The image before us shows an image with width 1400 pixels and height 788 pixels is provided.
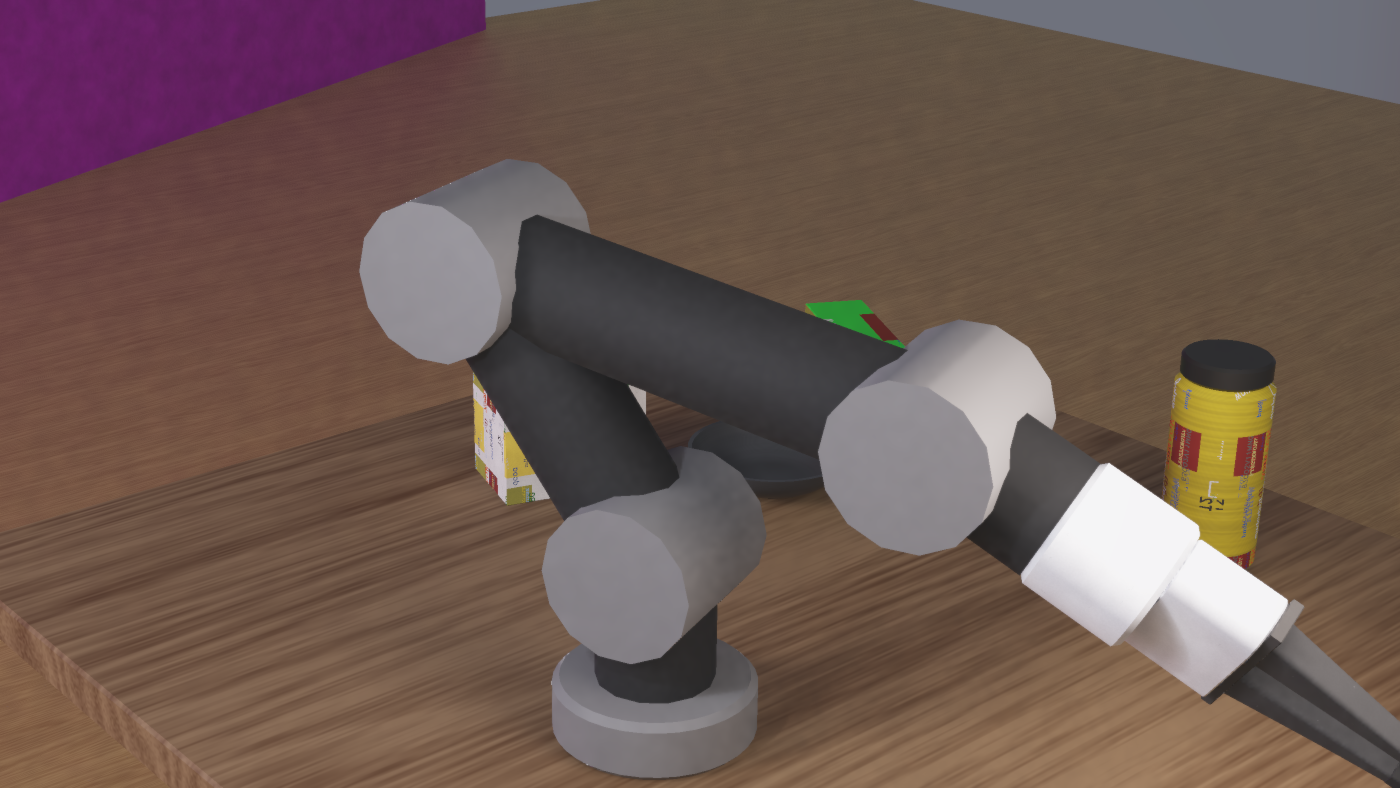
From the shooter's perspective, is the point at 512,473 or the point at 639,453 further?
the point at 512,473

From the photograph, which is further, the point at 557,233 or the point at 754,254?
the point at 754,254

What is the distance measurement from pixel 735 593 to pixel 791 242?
3318mm

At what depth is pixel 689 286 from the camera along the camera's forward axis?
1.016 metres

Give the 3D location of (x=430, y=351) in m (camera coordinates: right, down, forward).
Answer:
(-0.140, -0.022, 1.060)

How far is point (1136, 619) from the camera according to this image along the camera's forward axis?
935 millimetres

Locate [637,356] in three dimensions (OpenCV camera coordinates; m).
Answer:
(-0.031, -0.019, 1.015)

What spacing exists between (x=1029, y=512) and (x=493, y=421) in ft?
1.785

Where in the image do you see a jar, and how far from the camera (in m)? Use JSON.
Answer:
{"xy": [1221, 442], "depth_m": 1.276}

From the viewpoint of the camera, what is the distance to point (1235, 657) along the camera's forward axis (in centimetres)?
92.9

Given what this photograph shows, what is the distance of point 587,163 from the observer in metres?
5.145

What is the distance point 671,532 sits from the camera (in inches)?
41.01

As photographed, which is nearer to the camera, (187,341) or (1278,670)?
(1278,670)

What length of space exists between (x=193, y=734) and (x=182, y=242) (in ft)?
11.556

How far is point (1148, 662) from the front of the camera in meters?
1.213

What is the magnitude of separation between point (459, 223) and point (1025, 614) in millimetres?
460

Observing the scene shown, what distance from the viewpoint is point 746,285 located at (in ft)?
14.068

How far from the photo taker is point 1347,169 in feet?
17.075
